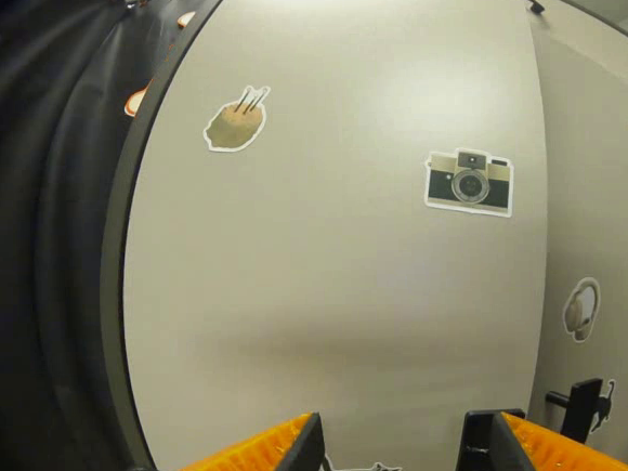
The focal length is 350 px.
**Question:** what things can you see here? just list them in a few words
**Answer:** pale panels, picture stickers, dark curtain, gripper fingers

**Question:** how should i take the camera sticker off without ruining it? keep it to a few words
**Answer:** peel slowly from one edge

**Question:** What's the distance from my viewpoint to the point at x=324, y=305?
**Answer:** The depth is 17.2 cm.

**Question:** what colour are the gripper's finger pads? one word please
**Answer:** orange

